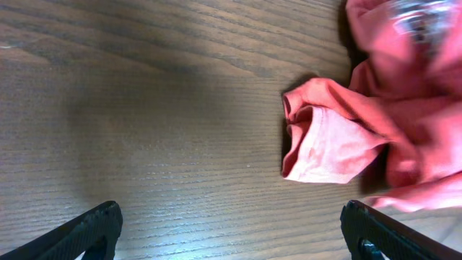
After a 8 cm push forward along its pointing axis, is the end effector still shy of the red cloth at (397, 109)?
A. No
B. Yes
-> B
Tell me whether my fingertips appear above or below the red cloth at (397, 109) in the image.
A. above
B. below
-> B
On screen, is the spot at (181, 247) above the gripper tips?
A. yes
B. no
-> B
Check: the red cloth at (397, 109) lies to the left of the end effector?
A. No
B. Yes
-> A
